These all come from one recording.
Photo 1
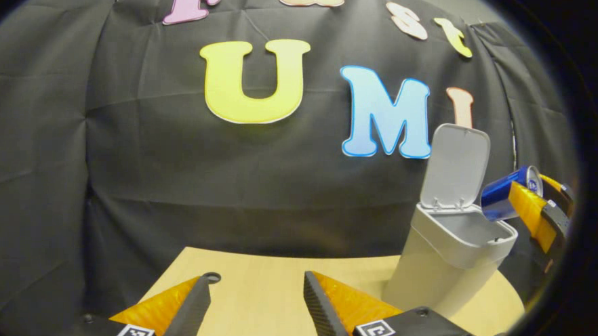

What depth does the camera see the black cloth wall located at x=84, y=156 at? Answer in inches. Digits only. 20.3
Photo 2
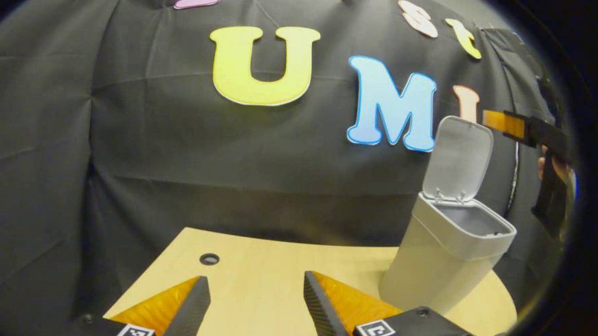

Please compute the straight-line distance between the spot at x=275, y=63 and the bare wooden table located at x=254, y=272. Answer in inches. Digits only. 25.7
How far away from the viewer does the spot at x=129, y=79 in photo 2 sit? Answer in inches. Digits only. 20.0
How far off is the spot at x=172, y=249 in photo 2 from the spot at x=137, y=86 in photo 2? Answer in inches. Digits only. 23.7
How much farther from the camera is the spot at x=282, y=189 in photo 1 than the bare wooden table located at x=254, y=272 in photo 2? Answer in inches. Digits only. 5.5
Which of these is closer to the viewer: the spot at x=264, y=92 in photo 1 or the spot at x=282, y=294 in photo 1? spot at x=282, y=294 in photo 1
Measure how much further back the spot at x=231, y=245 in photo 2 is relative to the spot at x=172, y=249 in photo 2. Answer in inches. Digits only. 3.2
